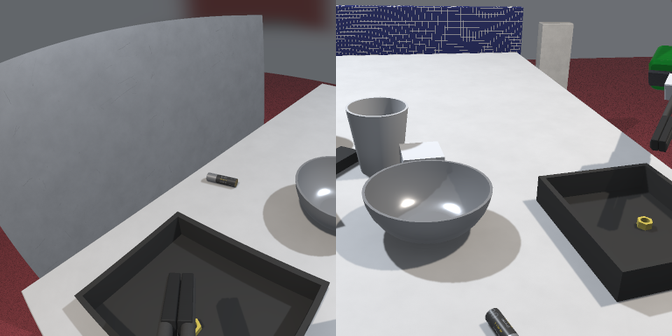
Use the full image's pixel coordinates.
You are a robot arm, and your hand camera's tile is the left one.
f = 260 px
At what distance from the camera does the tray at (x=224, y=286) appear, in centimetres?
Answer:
25.0 cm
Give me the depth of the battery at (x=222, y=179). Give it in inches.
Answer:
15.6 in
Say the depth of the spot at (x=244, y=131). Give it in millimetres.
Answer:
1030 mm
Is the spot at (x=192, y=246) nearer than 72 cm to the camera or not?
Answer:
yes
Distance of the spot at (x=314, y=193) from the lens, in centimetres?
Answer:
33.2 cm
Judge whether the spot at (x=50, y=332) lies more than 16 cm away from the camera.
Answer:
yes
